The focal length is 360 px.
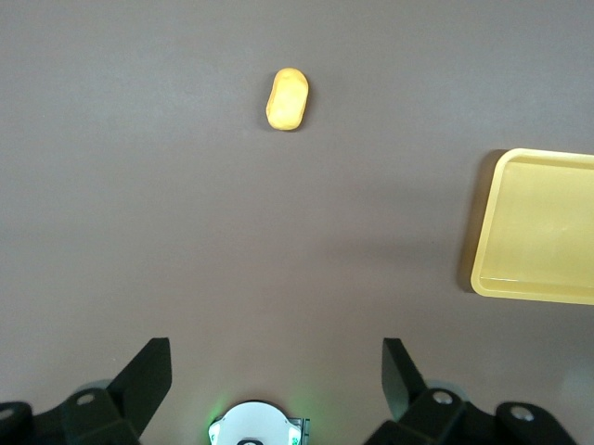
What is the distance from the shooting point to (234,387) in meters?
0.703

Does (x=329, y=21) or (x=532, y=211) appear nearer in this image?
(x=329, y=21)

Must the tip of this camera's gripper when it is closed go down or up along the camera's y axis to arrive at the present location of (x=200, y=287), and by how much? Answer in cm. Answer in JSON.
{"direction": "down", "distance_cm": 5.0}

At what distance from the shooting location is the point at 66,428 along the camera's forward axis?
9.6 cm

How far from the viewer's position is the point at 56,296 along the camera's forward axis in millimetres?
660

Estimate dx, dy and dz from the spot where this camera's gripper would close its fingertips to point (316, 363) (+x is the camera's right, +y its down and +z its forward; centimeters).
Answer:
(4.3, 20.3, 52.8)

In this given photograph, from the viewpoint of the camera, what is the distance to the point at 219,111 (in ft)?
1.927

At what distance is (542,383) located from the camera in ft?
2.297

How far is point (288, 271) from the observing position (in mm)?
649

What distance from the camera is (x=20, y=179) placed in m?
0.609

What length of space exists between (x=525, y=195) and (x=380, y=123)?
0.936 feet

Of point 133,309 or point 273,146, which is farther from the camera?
point 133,309

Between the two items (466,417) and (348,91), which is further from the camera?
(348,91)

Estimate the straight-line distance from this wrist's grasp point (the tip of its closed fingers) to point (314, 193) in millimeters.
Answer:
471

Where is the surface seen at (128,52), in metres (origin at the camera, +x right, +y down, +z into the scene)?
(-0.271, -0.276, 0.564)

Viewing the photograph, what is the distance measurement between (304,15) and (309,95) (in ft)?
0.390

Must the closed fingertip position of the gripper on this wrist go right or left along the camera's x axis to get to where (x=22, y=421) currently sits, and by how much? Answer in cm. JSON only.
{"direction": "left", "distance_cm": 6.7}

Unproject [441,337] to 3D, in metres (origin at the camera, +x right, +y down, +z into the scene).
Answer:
(0.269, 0.212, 0.680)

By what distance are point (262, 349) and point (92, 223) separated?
1.253 feet

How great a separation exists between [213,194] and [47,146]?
287 millimetres

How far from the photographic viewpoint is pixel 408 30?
0.560 m

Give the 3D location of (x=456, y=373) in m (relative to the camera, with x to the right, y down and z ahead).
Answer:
(0.305, 0.287, 0.696)

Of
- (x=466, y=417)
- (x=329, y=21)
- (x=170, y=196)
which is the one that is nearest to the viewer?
(x=466, y=417)

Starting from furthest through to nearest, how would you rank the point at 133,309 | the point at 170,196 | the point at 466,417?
the point at 133,309, the point at 170,196, the point at 466,417

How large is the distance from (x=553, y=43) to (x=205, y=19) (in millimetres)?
549

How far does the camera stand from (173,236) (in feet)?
2.079

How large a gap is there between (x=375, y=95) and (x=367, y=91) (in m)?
0.015
